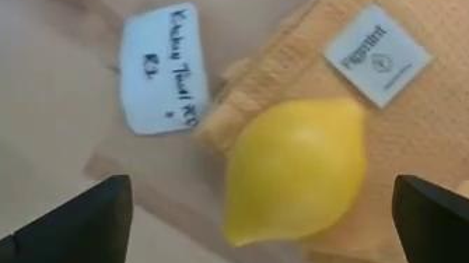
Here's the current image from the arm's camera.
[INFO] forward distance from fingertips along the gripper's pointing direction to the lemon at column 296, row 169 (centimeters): 3.2
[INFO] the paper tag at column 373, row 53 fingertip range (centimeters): 8.1
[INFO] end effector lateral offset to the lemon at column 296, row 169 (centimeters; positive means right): 0.9
